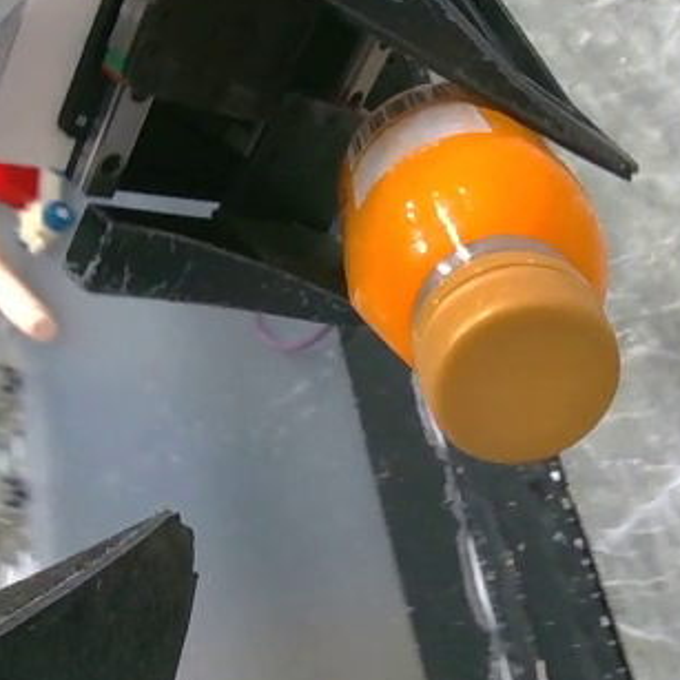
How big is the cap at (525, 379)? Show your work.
Actual span ≈ 4.1 cm
Edges: (477, 260), (556, 453)
Span in the image = √((556 - 477)² + (453 - 260)²) = 209 px
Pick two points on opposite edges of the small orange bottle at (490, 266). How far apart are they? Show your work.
Actual span ≈ 5.6 cm
Edges: (386, 341), (586, 198)
Span in the image = √((586 - 386)² + (341 - 198)²) = 246 px
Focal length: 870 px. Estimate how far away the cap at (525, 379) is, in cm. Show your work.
Depth = focal length · actual span / span in the image = 870 · 4.1 / 209 = 17.1 cm
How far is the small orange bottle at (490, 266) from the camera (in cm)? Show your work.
Depth = focal length · actual span / span in the image = 870 · 5.6 / 246 = 19.8 cm
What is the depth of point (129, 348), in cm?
72.3
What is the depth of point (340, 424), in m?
0.558
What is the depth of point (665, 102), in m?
0.468
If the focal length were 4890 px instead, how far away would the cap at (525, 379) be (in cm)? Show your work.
Depth = focal length · actual span / span in the image = 4890 · 4.1 / 209 = 95.9 cm
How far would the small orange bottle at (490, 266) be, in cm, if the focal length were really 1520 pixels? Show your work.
Depth = focal length · actual span / span in the image = 1520 · 5.6 / 246 = 34.6 cm
